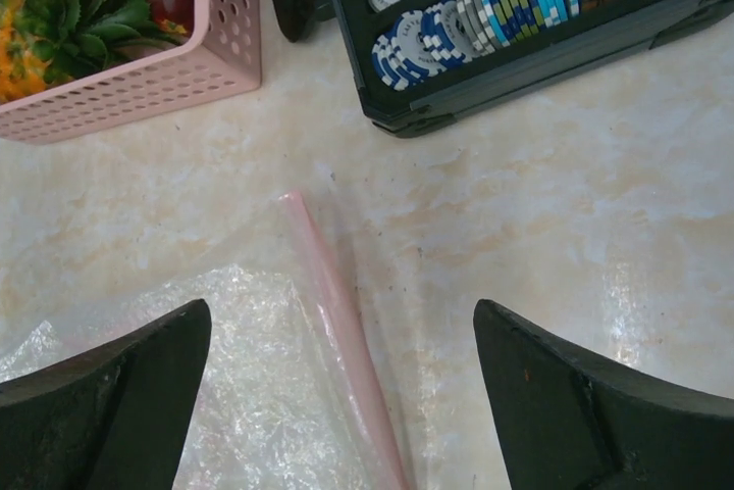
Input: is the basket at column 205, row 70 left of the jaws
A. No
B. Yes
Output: B
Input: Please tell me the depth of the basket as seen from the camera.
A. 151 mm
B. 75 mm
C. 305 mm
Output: C
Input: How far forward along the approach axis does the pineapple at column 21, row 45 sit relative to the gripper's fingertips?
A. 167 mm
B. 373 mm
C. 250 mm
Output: C
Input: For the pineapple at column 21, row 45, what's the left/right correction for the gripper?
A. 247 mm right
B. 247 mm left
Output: B
